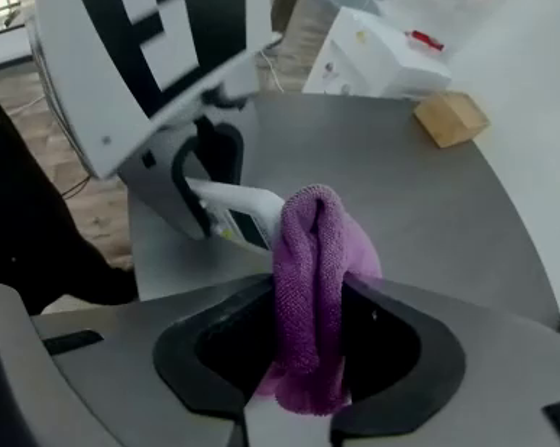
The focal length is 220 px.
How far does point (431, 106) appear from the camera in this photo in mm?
353

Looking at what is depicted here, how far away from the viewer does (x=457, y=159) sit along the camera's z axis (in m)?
0.392

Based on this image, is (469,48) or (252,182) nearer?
(252,182)

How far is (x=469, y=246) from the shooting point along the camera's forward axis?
1.015ft

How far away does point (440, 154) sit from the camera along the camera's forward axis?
0.379m

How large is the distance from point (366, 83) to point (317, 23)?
8.441 ft

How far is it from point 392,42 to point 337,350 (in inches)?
22.39

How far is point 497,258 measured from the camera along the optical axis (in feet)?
1.057

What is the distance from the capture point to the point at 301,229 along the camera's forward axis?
0.100m

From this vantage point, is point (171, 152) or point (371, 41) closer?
point (171, 152)

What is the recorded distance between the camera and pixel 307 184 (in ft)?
0.884

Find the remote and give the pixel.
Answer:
[238,211]

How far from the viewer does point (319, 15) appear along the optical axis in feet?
6.721

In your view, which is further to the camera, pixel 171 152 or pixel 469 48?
pixel 469 48

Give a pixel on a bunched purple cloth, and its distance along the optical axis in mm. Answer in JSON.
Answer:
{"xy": [311, 292], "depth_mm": 96}

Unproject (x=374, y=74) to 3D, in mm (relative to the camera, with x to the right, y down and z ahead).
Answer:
(216, -338, 395)

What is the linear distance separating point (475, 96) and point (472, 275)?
49.9 cm

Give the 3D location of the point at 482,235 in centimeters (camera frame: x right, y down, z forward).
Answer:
(38.9, 4.7, 33.1)

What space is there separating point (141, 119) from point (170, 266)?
0.171m
